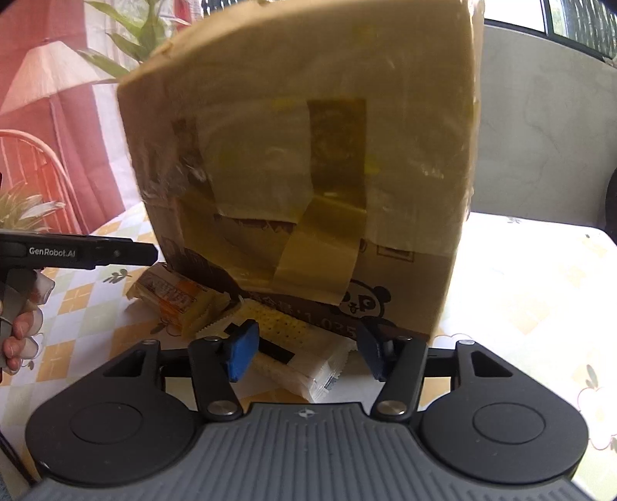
Q: How much farther off is the spot at pixel (546, 165) than the spot at pixel (348, 145)? Use centimeters.
A: Approximately 91.6 centimetres.
Q: Is it the spot at pixel (448, 315) or the spot at pixel (167, 262) that's closer to the camera?
A: The spot at pixel (448, 315), by the look of it.
Q: So how far is the spot at pixel (172, 345) from the spot at pixel (546, 165)? Use centimeters.
A: Roughly 166.5 centimetres.
Q: Work out how far the spot at pixel (107, 49) is from the camera's viewpoint. Use centimeters.
A: Close to 39.8 centimetres.
Q: How much distance lies between the spot at pixel (107, 49) and the spot at pixel (448, 315), point to point? Use centimeters.
A: My estimate is 77.7 centimetres.
Q: Depth of the spot at pixel (172, 345) from the viewer? Use centimeters.
A: It's about 22.1 centimetres away.
Q: Estimate how far the spot at pixel (472, 80) lies from the spot at pixel (348, 145) in the physical scene. Use centimeters.
A: The distance is about 6.4 centimetres.
